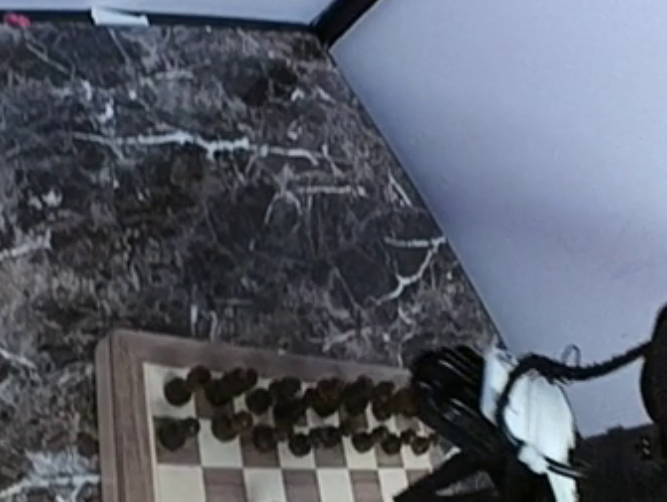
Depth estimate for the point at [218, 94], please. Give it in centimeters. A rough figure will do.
62cm or so.
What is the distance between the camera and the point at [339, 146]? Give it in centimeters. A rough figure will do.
About 72cm from the camera.
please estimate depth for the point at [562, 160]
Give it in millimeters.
Looks like 757mm.
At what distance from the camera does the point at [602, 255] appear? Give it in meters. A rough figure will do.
0.75m.
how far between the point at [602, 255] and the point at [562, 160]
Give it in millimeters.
Around 116mm, point to point.
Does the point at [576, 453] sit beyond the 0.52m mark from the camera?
No
